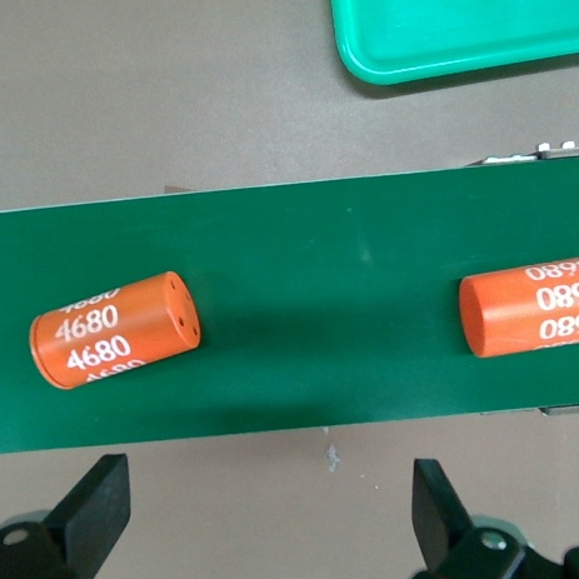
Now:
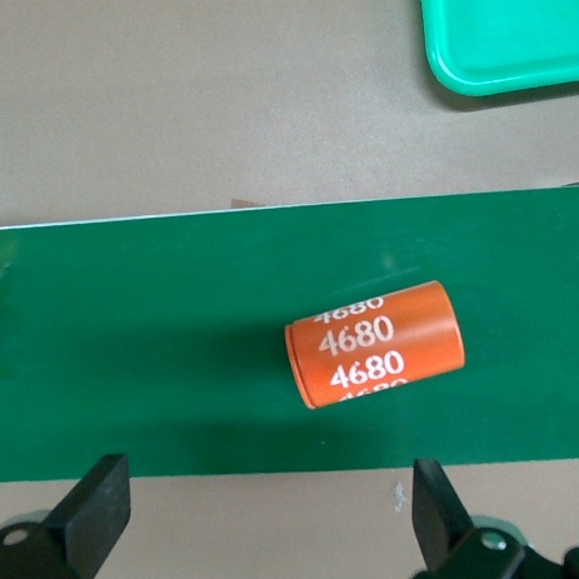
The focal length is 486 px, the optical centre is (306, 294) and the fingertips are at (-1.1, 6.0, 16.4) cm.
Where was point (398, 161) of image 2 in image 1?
[319, 147]
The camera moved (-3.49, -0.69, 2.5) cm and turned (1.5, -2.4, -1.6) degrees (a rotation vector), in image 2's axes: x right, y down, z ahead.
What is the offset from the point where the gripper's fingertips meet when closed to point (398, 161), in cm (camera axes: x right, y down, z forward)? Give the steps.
Match in image 1: (319, 147)
Lens distortion: small
With the camera's turn undone = (319, 147) rotated by (-1.5, 2.4, 1.6) degrees = (343, 161)
Disparity in x = 343 − 398 = -55 px
Pixels from centre = 343 − 306 = 37 px
Depth = (focal length × move right − pixels from centre × move ahead) ÷ disparity = (486 × (-3.49) − 37 × 2.5) ÷ (-55) = (-1696.14 − 92.5) ÷ (-55) = -1788.64 ÷ (-55) = 32.5 cm
Right of the camera = (x − centre x) × depth ÷ focal length = (398 − 306) × 32.5 ÷ 486 = 6.2 cm
Down from the camera = (y − centre y) × depth ÷ focal length = (161 − 294) × 32.5 ÷ 486 = -8.9 cm
From the fingertips = (right, down, depth) − fingertips = (6.2, -8.9, 32.5) − (-1.1, 6.0, 16.4) = (7.3, -14.9, 16.1) cm
Between the fingers? no
